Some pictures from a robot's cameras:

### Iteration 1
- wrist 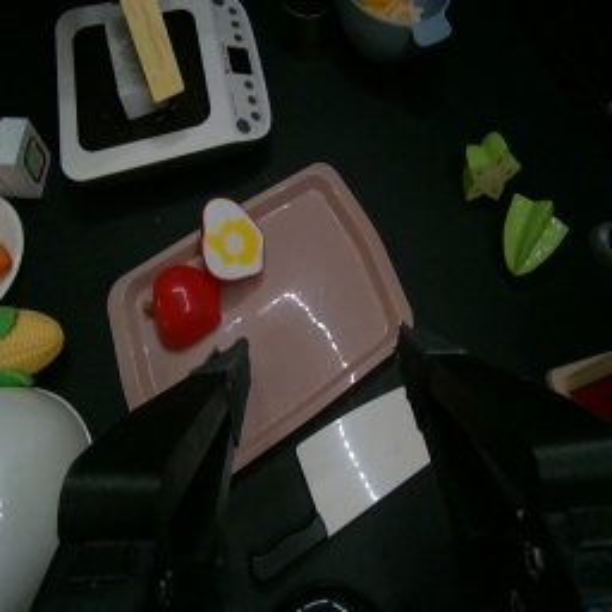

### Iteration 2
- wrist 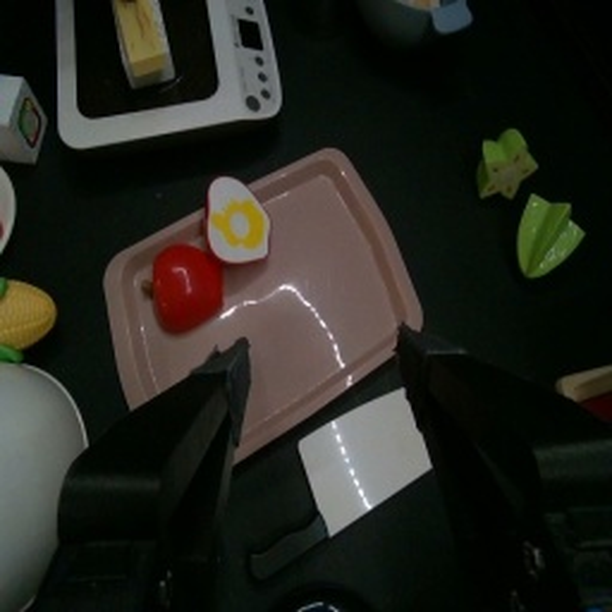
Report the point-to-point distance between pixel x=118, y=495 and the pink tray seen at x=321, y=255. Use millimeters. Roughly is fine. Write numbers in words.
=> Two hundred seventy millimetres
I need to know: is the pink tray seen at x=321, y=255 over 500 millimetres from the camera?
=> No
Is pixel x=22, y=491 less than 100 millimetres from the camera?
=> No
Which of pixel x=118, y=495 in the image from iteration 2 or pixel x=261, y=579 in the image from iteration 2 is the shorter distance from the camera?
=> Pixel x=118, y=495 in the image from iteration 2
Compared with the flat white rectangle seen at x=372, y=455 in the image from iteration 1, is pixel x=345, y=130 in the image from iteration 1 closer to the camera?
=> No
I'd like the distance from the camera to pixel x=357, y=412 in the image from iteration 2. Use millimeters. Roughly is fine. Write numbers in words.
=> Two hundred ninety-one millimetres
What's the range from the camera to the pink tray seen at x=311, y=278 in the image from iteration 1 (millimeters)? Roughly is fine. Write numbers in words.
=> Three hundred thirty-nine millimetres
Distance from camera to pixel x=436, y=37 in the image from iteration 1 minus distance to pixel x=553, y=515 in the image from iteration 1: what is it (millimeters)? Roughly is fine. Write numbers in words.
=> Two hundred ninety-three millimetres
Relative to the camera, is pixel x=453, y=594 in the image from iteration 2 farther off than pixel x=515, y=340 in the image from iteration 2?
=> No
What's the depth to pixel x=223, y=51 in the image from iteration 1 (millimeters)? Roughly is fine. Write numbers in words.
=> Three hundred seventy-one millimetres
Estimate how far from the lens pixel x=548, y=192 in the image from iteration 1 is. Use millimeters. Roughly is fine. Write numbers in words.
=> Three hundred eighty-seven millimetres
